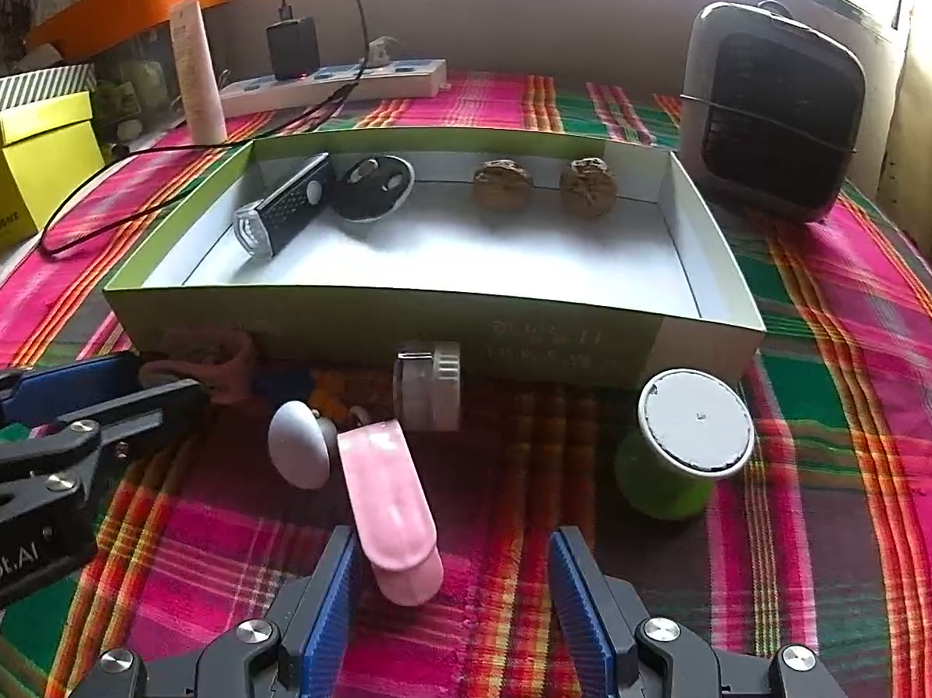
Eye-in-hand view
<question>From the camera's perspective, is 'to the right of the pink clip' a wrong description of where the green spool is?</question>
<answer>No.</answer>
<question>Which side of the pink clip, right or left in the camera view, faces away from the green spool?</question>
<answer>Left.</answer>
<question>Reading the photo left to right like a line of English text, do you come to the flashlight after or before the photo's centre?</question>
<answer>Before.</answer>
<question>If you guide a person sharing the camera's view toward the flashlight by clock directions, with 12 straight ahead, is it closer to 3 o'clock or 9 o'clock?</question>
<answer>9 o'clock.</answer>
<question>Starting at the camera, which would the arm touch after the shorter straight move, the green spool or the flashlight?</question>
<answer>The green spool.</answer>
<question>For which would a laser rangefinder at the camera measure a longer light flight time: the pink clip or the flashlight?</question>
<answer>The flashlight.</answer>
